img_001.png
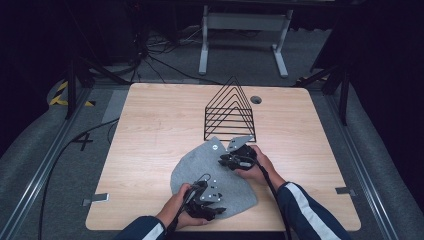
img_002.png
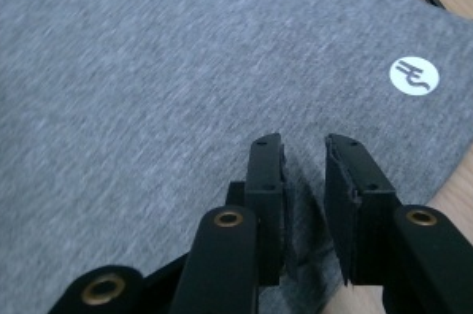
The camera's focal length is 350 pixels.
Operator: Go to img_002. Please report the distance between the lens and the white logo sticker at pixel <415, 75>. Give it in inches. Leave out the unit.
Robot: 5.3
